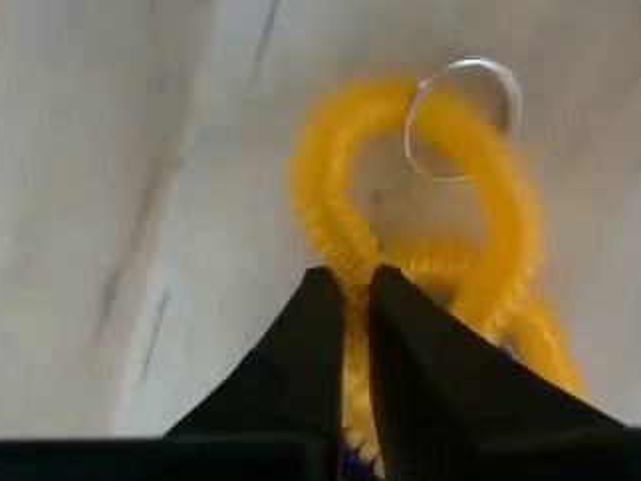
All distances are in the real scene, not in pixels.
The distance of the spot at 499,223 from the spot at 163,128 is about 6.8 centimetres.
Seen from the camera, the spot at 429,408 lies at a depth of 7.1 centimetres.
Measured from the camera, the farther of the spot at 221,80 and the spot at 62,392 is the spot at 62,392.
The actual distance between the spot at 62,392 and the spot at 221,80 is close to 8.6 centimetres.
Of the pair the spot at 44,297 and the spot at 499,223, the one farther out is the spot at 44,297.
